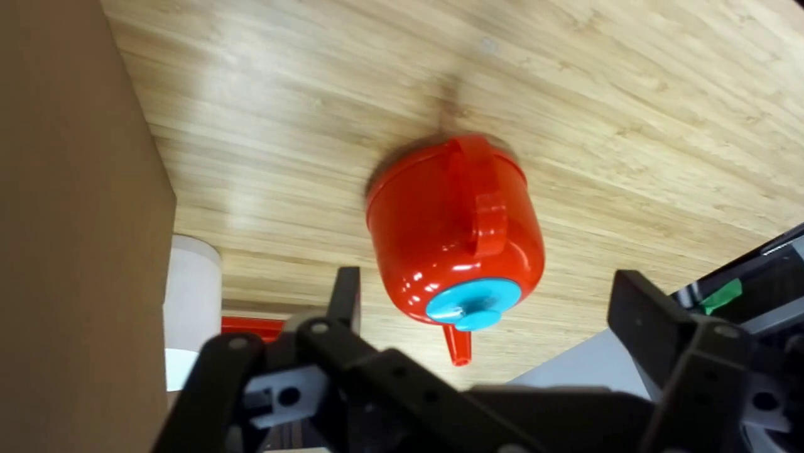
20 centimeters of clearance, enough for the kettle? -> yes
